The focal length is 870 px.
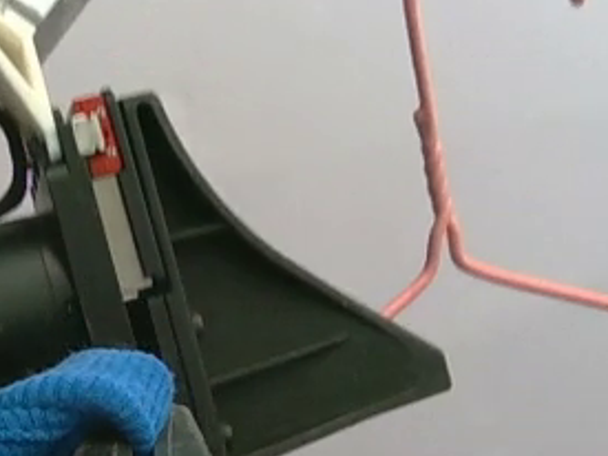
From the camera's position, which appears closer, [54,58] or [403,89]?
[54,58]

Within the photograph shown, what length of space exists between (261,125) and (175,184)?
353mm

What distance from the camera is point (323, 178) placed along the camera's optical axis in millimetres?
578

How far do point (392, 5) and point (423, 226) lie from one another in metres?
0.142

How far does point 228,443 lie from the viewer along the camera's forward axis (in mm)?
225

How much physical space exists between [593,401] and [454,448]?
0.101 m

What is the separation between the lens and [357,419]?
243 millimetres

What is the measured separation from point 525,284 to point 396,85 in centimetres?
15.4

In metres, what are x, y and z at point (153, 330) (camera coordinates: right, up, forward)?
(-0.037, -0.025, 0.209)

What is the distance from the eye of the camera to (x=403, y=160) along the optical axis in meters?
0.589

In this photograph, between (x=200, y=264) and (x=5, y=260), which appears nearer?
(x=5, y=260)

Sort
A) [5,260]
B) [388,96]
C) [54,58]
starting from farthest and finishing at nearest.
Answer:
[388,96], [54,58], [5,260]

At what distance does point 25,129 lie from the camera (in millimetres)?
216

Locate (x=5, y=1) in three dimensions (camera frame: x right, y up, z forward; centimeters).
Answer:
(-7.4, 5.7, 21.4)

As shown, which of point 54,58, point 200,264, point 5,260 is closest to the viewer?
point 5,260

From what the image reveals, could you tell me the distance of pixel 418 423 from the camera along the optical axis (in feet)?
1.978

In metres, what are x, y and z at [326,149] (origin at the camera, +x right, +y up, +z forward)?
(0.012, 0.050, 0.578)

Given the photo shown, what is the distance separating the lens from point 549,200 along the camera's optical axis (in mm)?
609

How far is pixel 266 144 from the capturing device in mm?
570

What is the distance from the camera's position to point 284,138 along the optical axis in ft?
1.877

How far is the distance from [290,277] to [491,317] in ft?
1.300

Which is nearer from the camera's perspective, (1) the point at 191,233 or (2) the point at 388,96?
(1) the point at 191,233

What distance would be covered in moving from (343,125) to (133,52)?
142 mm
